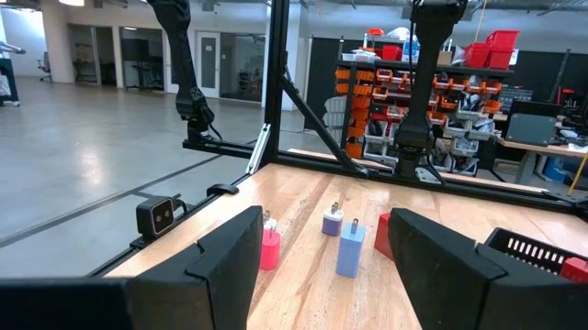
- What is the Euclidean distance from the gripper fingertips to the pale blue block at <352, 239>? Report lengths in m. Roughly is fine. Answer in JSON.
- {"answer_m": 0.28}
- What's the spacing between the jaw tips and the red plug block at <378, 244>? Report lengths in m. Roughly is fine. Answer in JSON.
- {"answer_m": 0.37}
